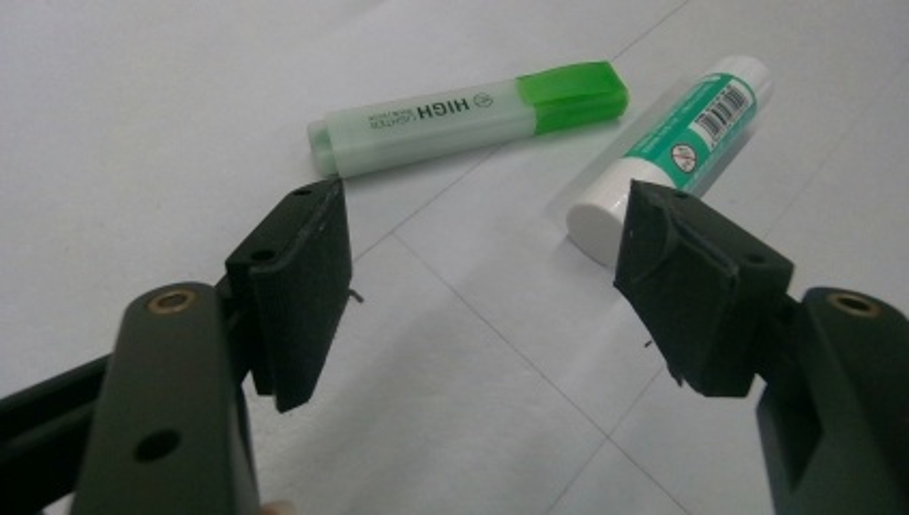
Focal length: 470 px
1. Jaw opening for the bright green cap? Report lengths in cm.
2.3 centimetres.
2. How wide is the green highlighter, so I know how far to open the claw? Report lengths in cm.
2.3 centimetres.
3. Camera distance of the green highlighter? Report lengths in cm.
16.1 centimetres.
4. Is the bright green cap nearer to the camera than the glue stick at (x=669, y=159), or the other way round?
The glue stick.
